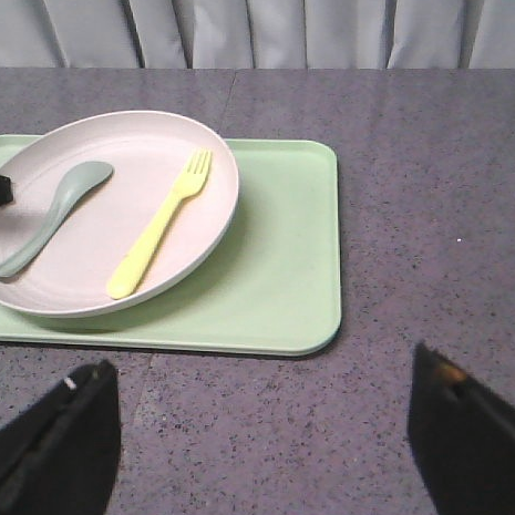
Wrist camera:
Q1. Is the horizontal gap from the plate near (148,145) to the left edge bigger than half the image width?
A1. no

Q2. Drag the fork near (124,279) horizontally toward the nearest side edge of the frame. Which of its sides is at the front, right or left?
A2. left

